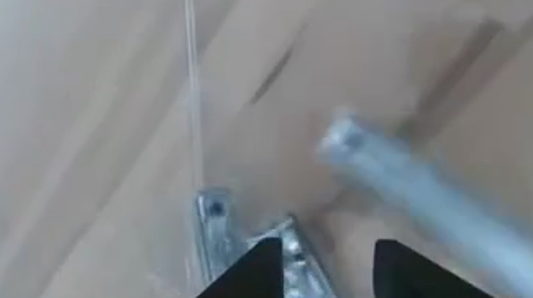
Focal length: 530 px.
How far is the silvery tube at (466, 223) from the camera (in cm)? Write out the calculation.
Physical size ≈ 1.6 cm
Edge pixels: (448, 248), (483, 201)
Size in pixels = √((483 − 448)² + (248 − 201)²) = 59 px
Depth = focal length × physical size / size in pixels = 530 × 1.6 / 59 = 14.4 cm
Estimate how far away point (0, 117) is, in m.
0.186
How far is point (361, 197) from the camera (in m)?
0.154
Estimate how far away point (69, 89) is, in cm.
17.6
